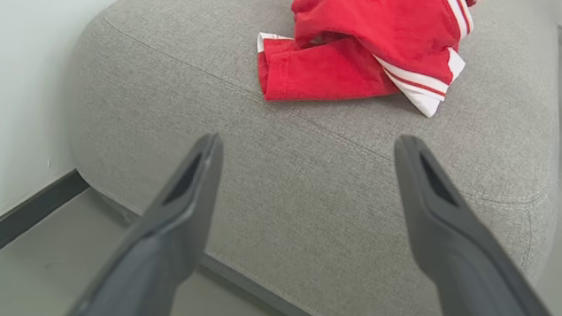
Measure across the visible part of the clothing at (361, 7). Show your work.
True size ≈ 16.4 cm
Endpoints: (293, 1), (471, 19)
Apparent size = sqrt((471 - 293)^2 + (19 - 1)^2) = 179 px
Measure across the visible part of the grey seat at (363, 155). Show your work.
True size ≈ 51.8 cm
Endpoints: (68, 92), (556, 197)
Apparent size = sqrt((556 - 68)^2 + (197 - 92)^2) = 499 px
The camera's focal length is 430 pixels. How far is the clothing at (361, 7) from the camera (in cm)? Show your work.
Depth = focal length * true size / apparent size = 430 * 16.4 / 179 = 39.4 cm
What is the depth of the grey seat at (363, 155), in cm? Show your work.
Depth = focal length * true size / apparent size = 430 * 51.8 / 499 = 44.6 cm
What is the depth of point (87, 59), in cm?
45.4
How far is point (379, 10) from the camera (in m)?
0.387
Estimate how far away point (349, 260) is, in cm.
41.1
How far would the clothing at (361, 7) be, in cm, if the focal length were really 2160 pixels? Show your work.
Depth = focal length * true size / apparent size = 2160 * 16.4 / 179 = 197.9 cm
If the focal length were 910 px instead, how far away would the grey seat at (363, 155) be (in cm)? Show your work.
Depth = focal length * true size / apparent size = 910 * 51.8 / 499 = 94.5 cm
